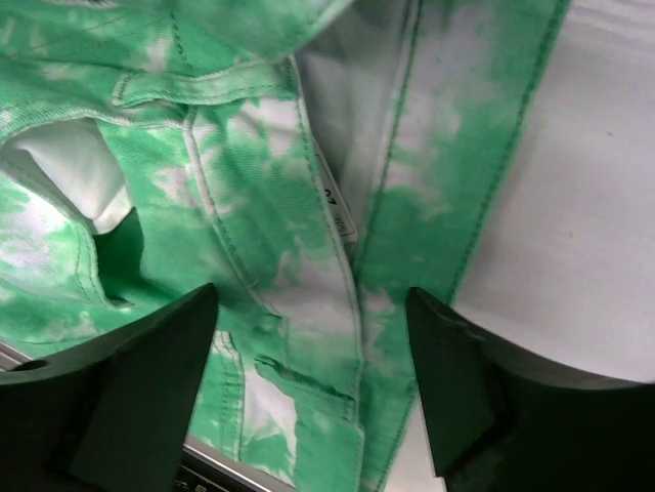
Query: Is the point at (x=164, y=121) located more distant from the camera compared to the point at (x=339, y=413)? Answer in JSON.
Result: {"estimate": false}
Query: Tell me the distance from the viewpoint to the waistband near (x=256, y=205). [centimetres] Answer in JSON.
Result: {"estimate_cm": 12.7}
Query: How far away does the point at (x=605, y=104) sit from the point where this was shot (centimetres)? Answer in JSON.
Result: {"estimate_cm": 11.1}
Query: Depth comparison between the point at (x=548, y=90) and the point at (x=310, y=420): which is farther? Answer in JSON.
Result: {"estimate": "point at (x=310, y=420)"}
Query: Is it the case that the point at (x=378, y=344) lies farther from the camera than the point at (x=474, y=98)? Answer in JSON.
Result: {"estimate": true}
